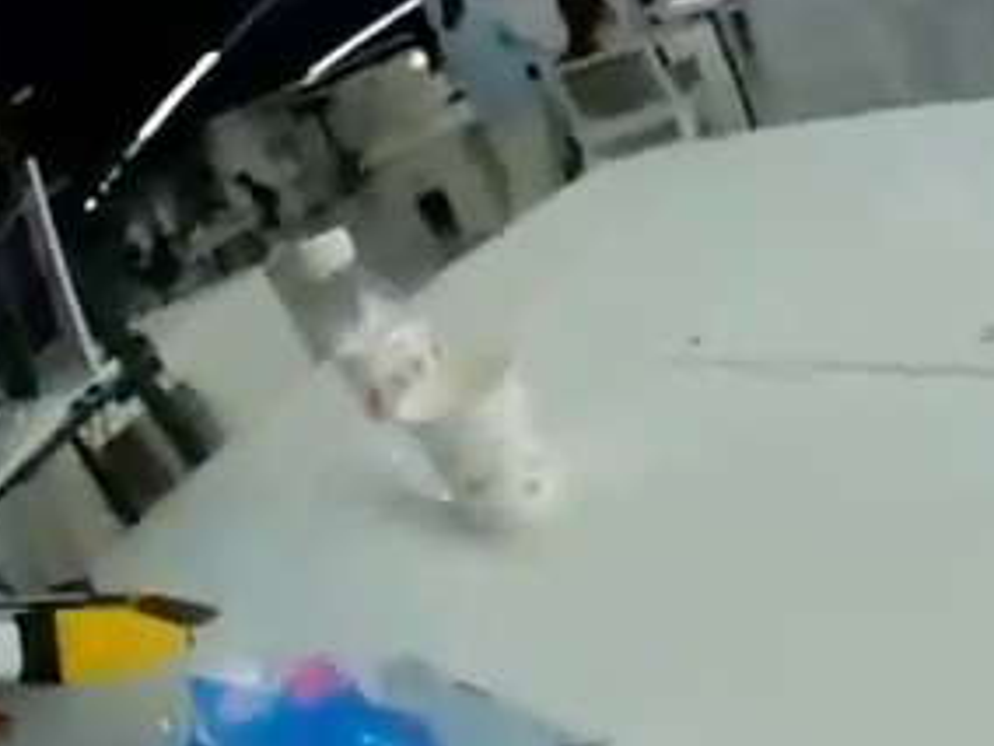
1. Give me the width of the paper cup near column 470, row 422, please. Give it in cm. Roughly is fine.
5 centimetres wide.
